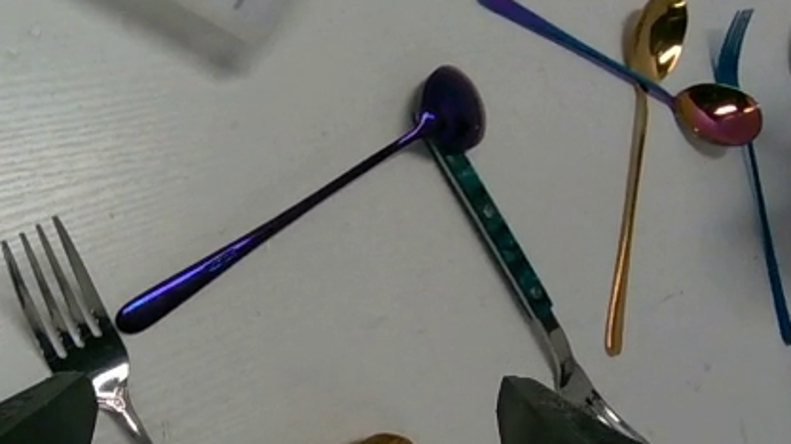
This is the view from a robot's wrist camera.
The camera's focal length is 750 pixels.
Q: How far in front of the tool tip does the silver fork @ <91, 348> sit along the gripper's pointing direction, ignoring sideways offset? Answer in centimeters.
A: about 7.2 centimeters
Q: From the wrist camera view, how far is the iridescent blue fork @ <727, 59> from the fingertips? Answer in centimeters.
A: about 44.3 centimeters
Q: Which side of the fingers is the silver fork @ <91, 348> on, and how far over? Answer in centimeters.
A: 7.5 centimeters left
